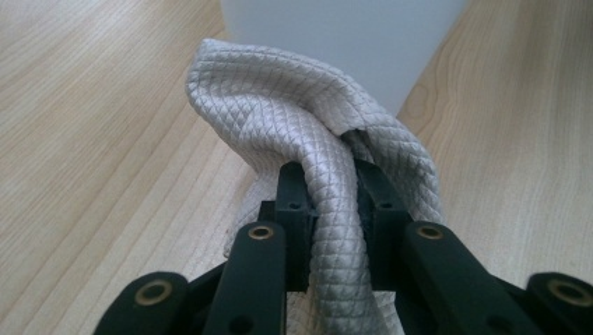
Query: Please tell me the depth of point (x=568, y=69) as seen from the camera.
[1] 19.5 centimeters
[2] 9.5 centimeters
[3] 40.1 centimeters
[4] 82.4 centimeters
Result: [1] 19.5 centimeters
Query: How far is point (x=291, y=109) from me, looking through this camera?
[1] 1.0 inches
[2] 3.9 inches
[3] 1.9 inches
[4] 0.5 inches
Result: [2] 3.9 inches
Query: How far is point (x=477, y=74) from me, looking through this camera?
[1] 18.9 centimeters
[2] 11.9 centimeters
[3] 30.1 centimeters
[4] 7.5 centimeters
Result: [1] 18.9 centimeters
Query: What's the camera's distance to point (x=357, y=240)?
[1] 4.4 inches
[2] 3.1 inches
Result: [2] 3.1 inches
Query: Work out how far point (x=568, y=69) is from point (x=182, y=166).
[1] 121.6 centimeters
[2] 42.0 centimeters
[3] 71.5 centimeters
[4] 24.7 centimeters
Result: [4] 24.7 centimeters
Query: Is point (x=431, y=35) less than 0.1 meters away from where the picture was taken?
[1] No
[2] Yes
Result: [1] No
